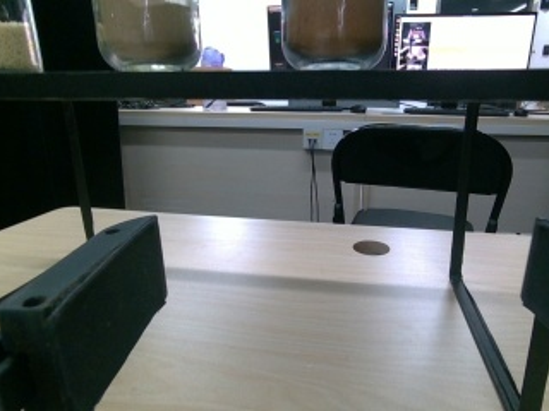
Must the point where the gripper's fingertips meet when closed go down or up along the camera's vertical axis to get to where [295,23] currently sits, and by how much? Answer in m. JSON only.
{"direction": "up", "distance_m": 0.102}

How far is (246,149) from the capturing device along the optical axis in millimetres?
1669

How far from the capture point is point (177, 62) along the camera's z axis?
225 millimetres

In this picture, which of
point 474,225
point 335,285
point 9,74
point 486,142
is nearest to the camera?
point 9,74

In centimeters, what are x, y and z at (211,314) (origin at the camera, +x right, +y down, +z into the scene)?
(-5.9, 10.5, 36.4)

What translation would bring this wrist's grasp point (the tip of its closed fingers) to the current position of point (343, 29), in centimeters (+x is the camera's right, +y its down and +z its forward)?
(1.7, -9.6, 7.6)

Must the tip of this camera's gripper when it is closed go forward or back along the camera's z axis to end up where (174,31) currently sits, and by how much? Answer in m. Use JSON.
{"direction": "forward", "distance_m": 0.104}

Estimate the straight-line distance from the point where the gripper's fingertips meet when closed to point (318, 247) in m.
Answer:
0.398

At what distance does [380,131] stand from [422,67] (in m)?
0.997

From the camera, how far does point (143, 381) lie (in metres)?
0.284

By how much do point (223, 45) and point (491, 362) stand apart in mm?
4848

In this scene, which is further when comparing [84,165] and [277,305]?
[84,165]

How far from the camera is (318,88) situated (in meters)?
0.196

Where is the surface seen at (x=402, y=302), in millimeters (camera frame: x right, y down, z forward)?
(130, 98, 368)

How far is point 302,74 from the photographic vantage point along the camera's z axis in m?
0.196

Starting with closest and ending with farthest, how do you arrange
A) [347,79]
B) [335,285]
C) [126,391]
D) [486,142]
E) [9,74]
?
[347,79], [9,74], [126,391], [335,285], [486,142]

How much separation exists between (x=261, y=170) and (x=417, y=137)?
0.926 meters

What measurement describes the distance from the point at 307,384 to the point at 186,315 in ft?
0.471

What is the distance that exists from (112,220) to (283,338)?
1.395ft

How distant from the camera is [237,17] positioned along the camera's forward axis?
4447mm

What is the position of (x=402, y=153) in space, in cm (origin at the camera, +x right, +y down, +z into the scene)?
(31.0, -12.7, 87.6)

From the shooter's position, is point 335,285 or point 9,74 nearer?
point 9,74

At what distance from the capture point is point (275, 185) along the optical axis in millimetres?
1684

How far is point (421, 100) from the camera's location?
0.186 m

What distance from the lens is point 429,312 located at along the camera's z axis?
34.8 cm

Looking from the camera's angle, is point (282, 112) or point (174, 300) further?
point (282, 112)

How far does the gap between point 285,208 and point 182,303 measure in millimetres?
1331
